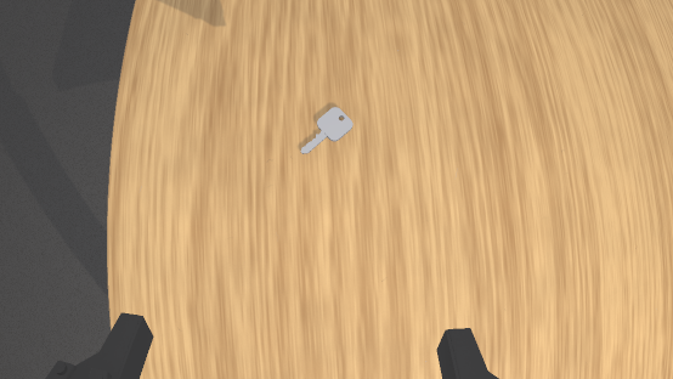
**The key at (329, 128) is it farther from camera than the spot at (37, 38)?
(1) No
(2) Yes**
1

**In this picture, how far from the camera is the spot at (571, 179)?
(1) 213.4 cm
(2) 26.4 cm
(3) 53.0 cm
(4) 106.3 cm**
2

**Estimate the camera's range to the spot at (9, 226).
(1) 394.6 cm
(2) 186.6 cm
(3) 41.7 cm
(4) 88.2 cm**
4

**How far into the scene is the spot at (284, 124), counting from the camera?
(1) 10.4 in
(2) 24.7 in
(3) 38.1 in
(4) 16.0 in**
1

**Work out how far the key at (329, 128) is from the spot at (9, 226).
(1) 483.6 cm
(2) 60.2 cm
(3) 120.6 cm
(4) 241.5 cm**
3

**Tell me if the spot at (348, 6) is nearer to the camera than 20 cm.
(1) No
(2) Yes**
1

